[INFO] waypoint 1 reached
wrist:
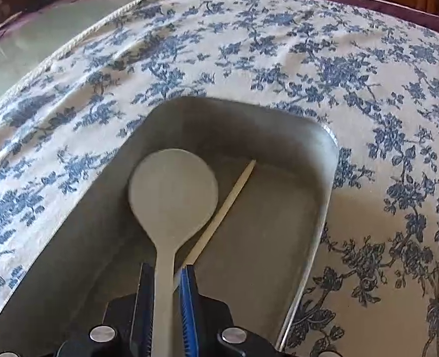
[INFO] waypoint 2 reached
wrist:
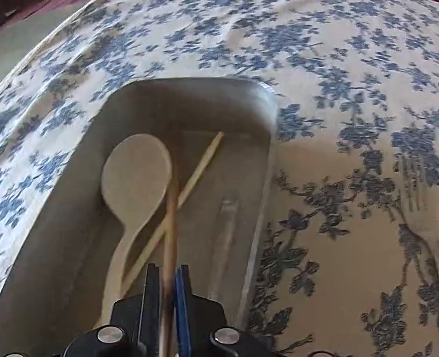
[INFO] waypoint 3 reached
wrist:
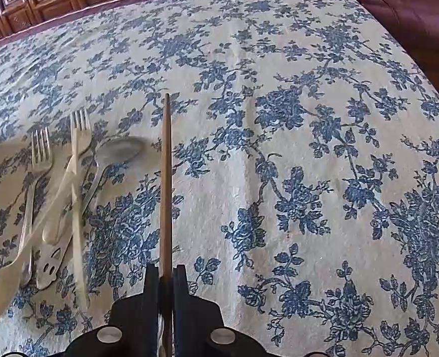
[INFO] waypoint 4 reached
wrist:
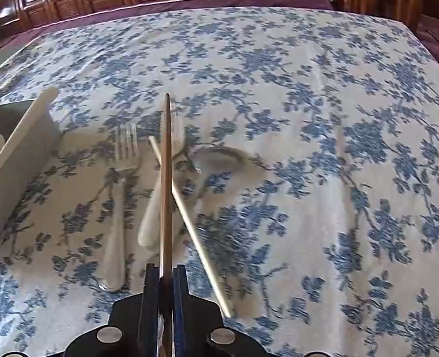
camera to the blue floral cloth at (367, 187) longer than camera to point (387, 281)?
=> Yes
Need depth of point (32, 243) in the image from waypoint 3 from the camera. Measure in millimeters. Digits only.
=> 220
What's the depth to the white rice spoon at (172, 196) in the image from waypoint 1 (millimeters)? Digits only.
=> 191
